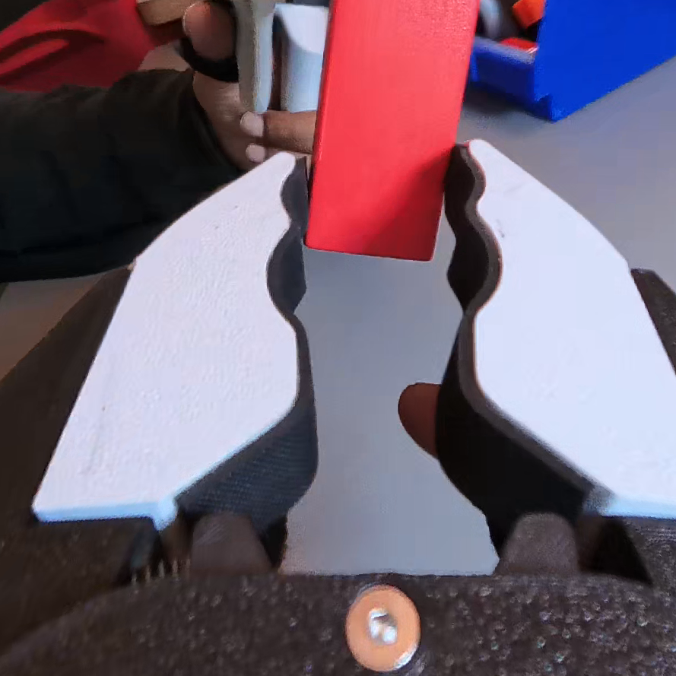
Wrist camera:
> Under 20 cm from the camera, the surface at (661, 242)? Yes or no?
no
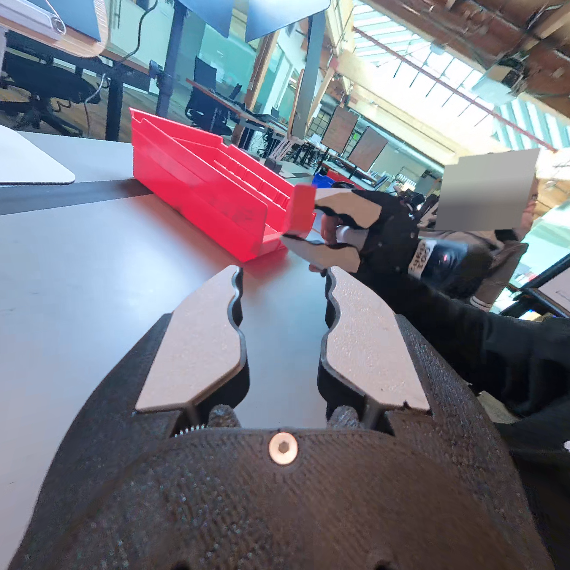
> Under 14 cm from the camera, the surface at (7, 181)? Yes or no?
no
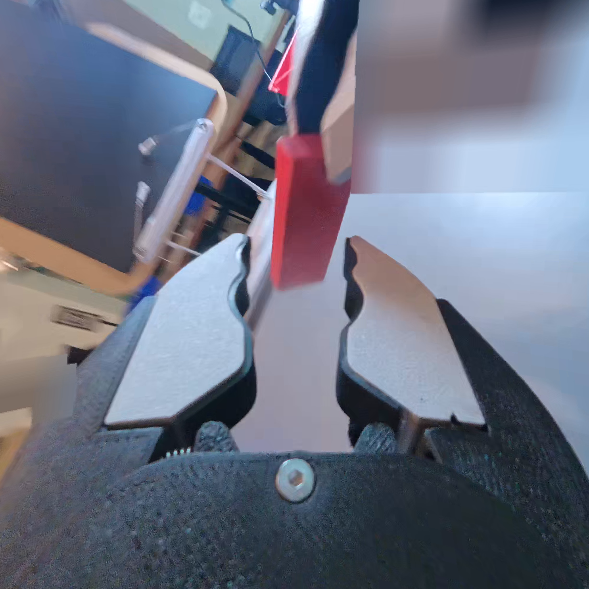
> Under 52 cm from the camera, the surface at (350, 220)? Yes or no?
yes
